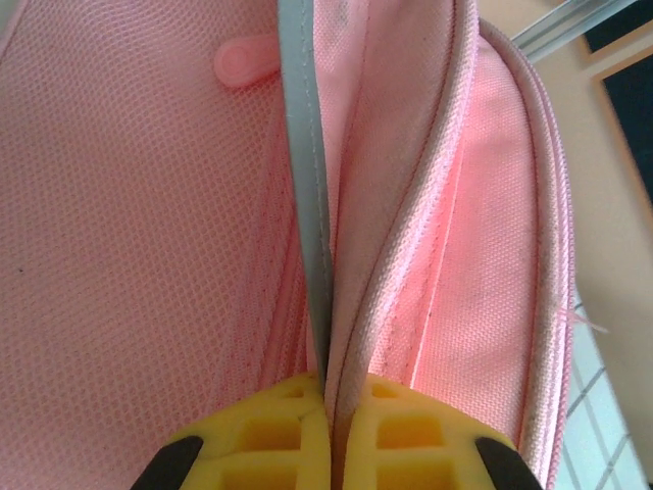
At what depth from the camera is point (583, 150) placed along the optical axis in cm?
63.2

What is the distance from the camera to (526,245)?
0.381 ft

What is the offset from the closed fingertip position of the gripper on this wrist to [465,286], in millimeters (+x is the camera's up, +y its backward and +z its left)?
(23, -18, -38)

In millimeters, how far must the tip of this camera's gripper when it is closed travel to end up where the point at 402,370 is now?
19

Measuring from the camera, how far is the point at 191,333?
12.6 centimetres

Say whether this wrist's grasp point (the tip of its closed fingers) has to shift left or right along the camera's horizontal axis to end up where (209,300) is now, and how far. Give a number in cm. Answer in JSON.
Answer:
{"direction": "left", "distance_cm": 3.8}

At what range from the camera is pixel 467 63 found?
92 millimetres

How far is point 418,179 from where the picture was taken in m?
0.084

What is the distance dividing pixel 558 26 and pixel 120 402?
0.752 meters

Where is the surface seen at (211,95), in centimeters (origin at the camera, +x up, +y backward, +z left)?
(5.5, -14.6, 4.1)

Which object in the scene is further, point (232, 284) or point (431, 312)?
point (232, 284)

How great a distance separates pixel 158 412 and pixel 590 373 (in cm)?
63.7

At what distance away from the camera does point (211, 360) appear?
123mm

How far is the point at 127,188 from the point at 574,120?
2.315ft

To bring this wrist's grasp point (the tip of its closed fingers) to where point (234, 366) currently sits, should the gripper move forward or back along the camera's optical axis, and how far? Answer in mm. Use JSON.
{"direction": "forward", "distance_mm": 27}

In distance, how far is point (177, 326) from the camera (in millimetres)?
126

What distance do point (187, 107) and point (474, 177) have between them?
3.99 inches

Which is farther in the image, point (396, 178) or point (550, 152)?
point (550, 152)

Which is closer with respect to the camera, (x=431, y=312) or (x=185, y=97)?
(x=431, y=312)

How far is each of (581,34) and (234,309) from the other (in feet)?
2.384

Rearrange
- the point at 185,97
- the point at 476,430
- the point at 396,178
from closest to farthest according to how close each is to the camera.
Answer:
the point at 476,430
the point at 396,178
the point at 185,97

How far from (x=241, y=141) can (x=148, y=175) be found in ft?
0.110

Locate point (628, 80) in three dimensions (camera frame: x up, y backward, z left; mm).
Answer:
(243, -580, -440)

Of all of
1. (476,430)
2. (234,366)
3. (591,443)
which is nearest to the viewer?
(476,430)

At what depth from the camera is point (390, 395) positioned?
0.080m

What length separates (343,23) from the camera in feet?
0.378

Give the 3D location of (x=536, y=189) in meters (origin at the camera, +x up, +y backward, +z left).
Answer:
(0.018, -0.123, -0.065)
